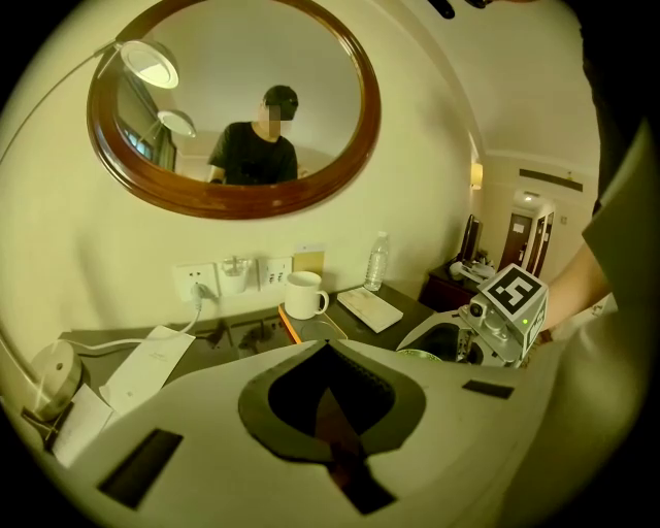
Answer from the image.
Operator: how far between the surface at (x=380, y=210) and the surface at (x=441, y=216)
(in centimetres) Answer in a sentence.
Robot: The direct distance between the surface at (x=380, y=210) and the surface at (x=441, y=216) works out to 77.6 cm.
Operator: What's the camera's distance to the surface at (x=406, y=186), in centimetres? Answer in a sentence.
Robot: Looking through the camera, the surface at (x=406, y=186) is about 61.5 cm away.
Operator: Determine whether the surface at (x=409, y=130) is positioned at a distance of less than 27 cm from the camera. Answer yes or no.
Robot: no
Operator: So how far away from us is the surface at (x=441, y=216) in this picture, in centimetres? Answer in a sentence.
Robot: The surface at (x=441, y=216) is at a depth of 96.5 cm.
Operator: How far does the camera sit from the surface at (x=380, y=210), in centimetres? Answer in a sentence.
Robot: Looking through the camera, the surface at (x=380, y=210) is about 55.7 cm away.
Operator: Checking: how far is the surface at (x=428, y=276) from my camera right now, in centimetres? Answer in a sentence.
Robot: In this image, the depth of the surface at (x=428, y=276) is roughly 113.1 cm.
